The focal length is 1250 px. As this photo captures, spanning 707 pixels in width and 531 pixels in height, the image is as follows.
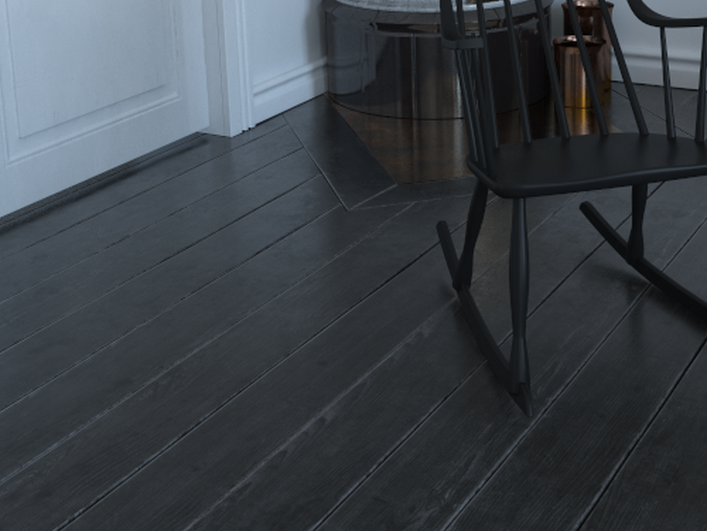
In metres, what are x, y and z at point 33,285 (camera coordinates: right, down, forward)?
(-0.70, 0.04, 2.83)

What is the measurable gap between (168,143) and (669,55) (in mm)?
1661

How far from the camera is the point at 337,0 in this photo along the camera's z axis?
3938 millimetres

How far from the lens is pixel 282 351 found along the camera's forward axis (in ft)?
8.14

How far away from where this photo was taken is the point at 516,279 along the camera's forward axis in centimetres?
218

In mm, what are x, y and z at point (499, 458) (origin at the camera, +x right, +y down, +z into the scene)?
(238, 305, 2108)

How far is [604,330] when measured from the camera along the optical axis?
250 centimetres

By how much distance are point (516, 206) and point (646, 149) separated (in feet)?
1.20

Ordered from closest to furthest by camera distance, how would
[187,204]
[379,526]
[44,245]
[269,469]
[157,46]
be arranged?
[379,526] < [269,469] < [44,245] < [187,204] < [157,46]

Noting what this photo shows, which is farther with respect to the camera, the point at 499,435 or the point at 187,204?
the point at 187,204

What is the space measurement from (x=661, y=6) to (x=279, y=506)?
2.58m

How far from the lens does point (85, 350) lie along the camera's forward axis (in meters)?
2.53

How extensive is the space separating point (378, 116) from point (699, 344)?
5.55 ft

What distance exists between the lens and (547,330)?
251 cm

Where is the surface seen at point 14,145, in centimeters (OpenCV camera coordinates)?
(-85, -30, 315)

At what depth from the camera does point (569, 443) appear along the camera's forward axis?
84.1 inches

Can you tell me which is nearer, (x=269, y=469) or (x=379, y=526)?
(x=379, y=526)

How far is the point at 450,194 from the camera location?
3233 millimetres

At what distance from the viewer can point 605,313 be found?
2563 millimetres

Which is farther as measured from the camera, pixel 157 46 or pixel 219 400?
pixel 157 46

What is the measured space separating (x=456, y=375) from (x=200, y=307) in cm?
61

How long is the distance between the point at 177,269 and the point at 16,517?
36.4 inches

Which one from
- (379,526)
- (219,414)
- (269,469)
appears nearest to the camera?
(379,526)
